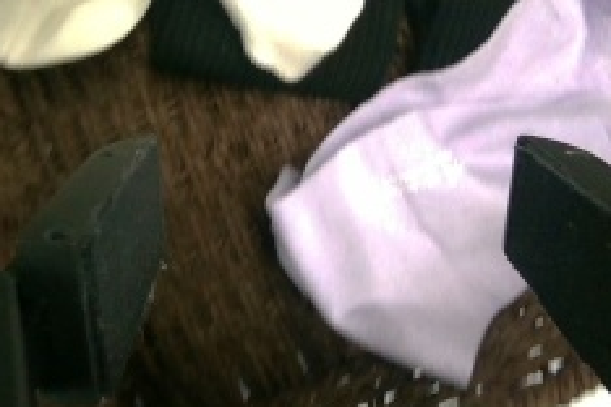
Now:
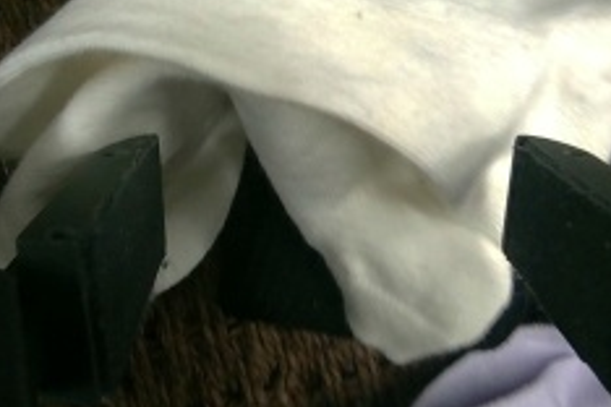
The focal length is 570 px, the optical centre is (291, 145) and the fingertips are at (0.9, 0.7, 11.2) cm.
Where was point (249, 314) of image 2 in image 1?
[175, 70]
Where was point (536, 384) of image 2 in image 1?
[409, 112]
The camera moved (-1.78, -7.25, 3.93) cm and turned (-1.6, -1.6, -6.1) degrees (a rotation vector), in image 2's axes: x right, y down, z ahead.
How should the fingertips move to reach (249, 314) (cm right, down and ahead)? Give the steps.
Same point in image 1: (175, 70)
Lens distortion: small
With the camera's turn undone = (175, 70) rotated by (1.6, 1.6, 6.1) degrees = (200, 43)
Parallax in y = 43 - 314 = -271 px
Pixels from centre = 43 - 145 = -102 px
Depth = (focal length · move down - pixels from centre · move ahead) / parallax = (570 · (-7.25) - (-102) · 3.93) / (-271) = (-4132.5 - (-400.86)) / (-271) = -3731.64 / (-271) = 13.8 cm
Right of the camera = (x - centre x) · depth / focal length = (249 - 291) · 13.8 / 570 = -1.0 cm
Down from the camera = (y - centre y) · depth / focal length = (314 - 145) · 13.8 / 570 = 4.1 cm
Offset = (right, down, depth) - fingertips = (-1.0, 4.1, 13.8) - (0.9, 0.7, 11.2) = (-1.9, 3.4, 2.6) cm
If I closed now, would that point be between the fingertips? no
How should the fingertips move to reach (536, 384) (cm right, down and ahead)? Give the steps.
Same point in image 1: (409, 112)
Lens distortion: small
With the camera's turn undone = (409, 112) rotated by (1.6, 1.6, 6.1) degrees = (430, 109)
Parallax in y = 109 - 384 = -275 px
Pixels from centre = 109 - 145 = -36 px
Depth = (focal length · move down - pixels from centre · move ahead) / parallax = (570 · (-7.25) - (-36) · 3.93) / (-275) = (-4132.5 - (-141.48)) / (-275) = -3991.02 / (-275) = 14.5 cm
Right of the camera = (x - centre x) · depth / focal length = (536 - 291) · 14.5 / 570 = 6.2 cm
Down from the camera = (y - centre y) · depth / focal length = (384 - 145) · 14.5 / 570 = 6.1 cm
Offset = (right, down, depth) - fingertips = (6.2, 6.1, 14.5) - (0.9, 0.7, 11.2) = (5.3, 5.4, 3.3) cm
If I closed now, would that point be between the fingertips? no
